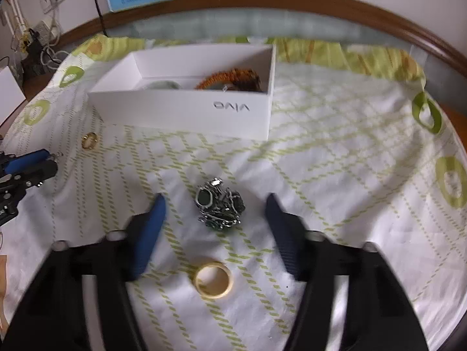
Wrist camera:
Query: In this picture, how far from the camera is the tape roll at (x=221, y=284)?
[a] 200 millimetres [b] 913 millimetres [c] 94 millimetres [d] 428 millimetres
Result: [c]
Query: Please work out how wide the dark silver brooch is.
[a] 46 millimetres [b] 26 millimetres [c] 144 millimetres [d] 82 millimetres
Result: [b]
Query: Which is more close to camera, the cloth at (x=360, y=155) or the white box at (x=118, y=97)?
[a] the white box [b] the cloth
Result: [b]
